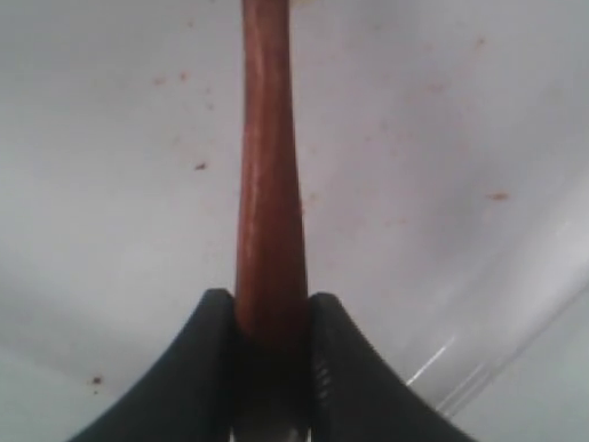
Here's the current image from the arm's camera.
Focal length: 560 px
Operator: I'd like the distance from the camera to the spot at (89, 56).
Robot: Estimated at 134 millimeters.
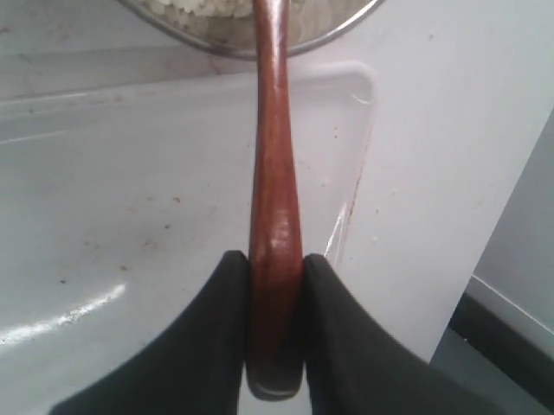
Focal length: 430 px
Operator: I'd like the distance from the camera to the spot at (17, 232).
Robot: Estimated at 188 millimeters.
